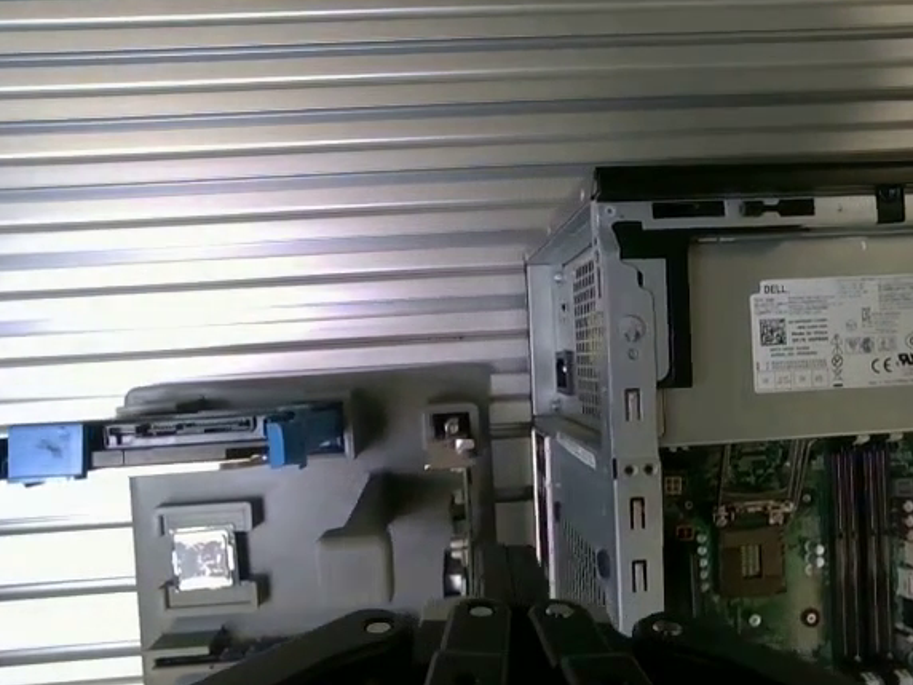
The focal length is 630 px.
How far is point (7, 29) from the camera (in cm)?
37.2
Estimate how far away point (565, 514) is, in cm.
29.8
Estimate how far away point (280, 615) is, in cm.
37.6
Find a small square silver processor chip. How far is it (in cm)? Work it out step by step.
Location: (201, 550)
Endpoints: (203, 527), (205, 589)
Apparent size = sqrt((205 - 203)^2 + (589 - 527)^2) = 62 px
Physical size ≈ 3.6 cm
Distance = focal length * physical size / apparent size = 630 * 3.6 / 62 = 36.6 cm
